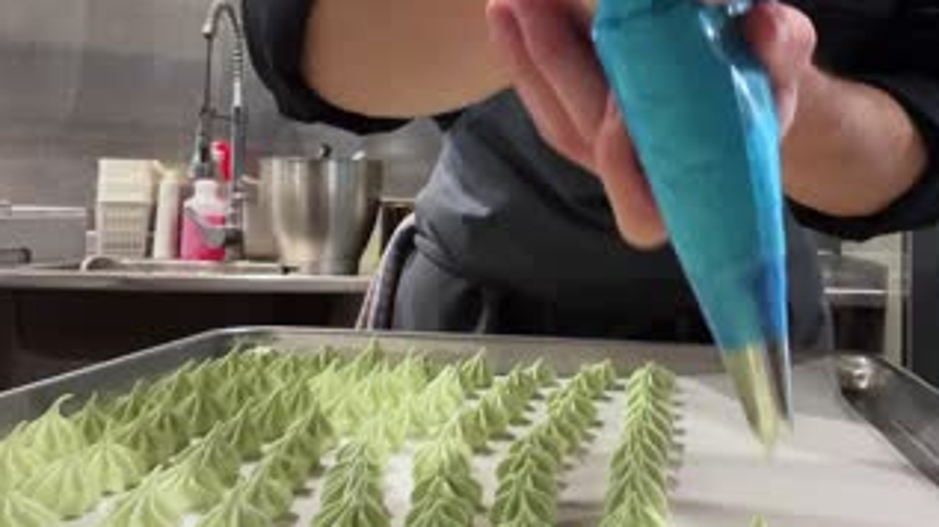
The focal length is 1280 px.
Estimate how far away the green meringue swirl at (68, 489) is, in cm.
91.7
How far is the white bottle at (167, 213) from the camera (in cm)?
257.0
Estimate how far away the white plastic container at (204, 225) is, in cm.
251.4
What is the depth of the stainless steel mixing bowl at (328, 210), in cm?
239.3
